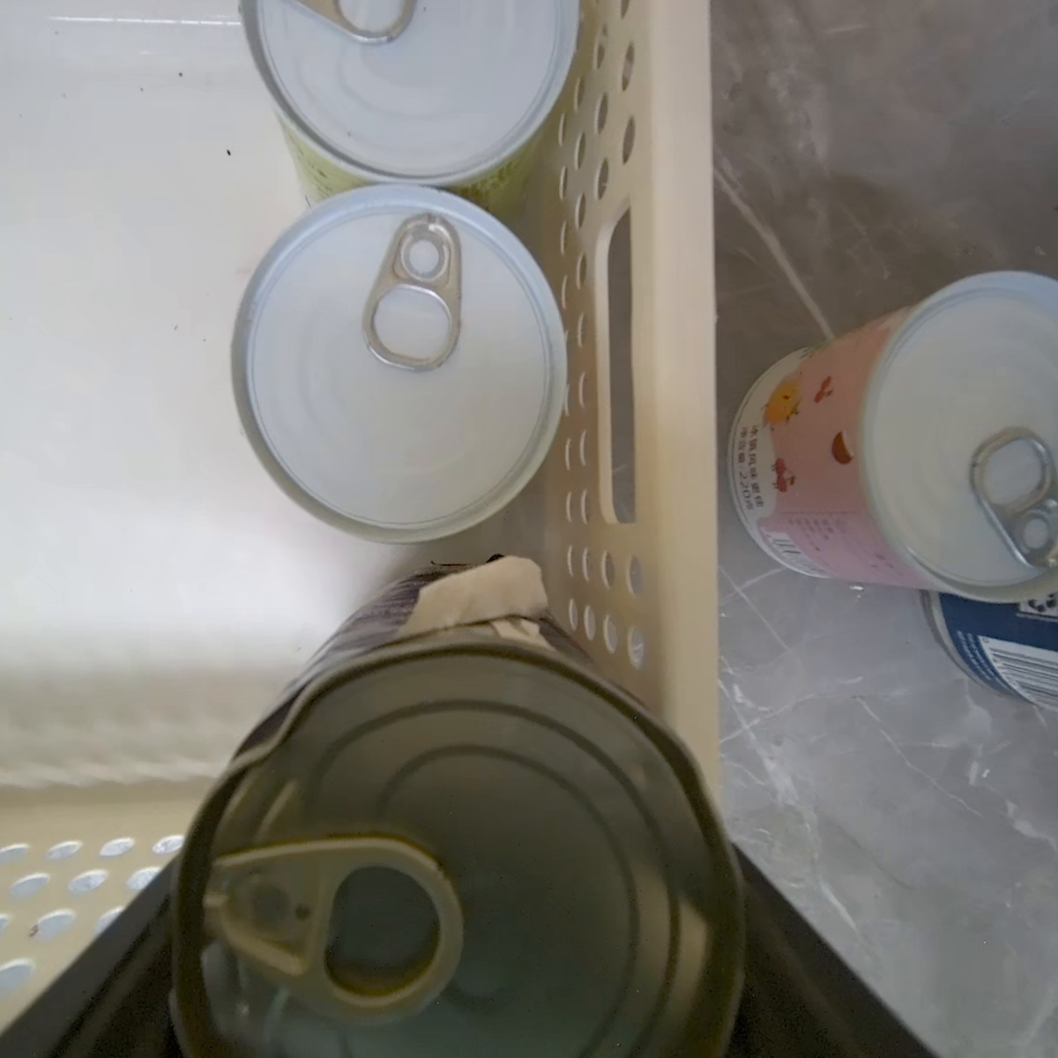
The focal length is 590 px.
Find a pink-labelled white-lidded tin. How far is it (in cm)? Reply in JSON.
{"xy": [935, 453], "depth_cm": 14.6}
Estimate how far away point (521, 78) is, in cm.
13.7
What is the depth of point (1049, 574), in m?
0.148
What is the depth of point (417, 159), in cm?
13.8
